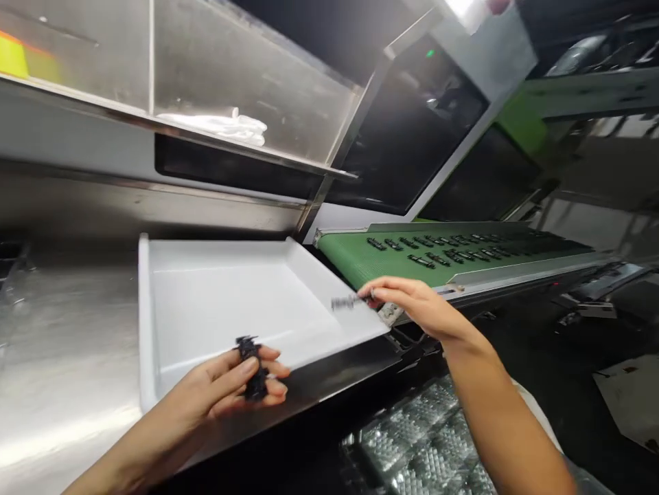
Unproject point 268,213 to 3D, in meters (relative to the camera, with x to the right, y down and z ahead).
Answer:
(-0.200, -0.146, 0.692)

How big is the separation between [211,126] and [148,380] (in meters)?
0.521

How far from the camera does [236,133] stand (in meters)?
0.429

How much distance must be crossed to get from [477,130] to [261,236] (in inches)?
40.20

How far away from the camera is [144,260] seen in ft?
1.287

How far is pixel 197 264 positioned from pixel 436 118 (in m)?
1.222

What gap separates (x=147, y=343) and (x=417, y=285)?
34.9cm

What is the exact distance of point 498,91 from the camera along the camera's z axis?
0.790 meters

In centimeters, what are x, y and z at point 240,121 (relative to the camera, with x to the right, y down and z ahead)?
(-17.5, -32.6, 41.3)

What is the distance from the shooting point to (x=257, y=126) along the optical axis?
420mm

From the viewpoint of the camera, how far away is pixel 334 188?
3.929 ft

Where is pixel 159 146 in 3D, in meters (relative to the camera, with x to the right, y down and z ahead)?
(-0.371, -0.293, 0.445)

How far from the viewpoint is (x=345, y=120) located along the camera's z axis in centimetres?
58.7

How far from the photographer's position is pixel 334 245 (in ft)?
1.983

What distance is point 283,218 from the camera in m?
0.728

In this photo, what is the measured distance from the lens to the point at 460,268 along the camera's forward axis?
1.990 feet
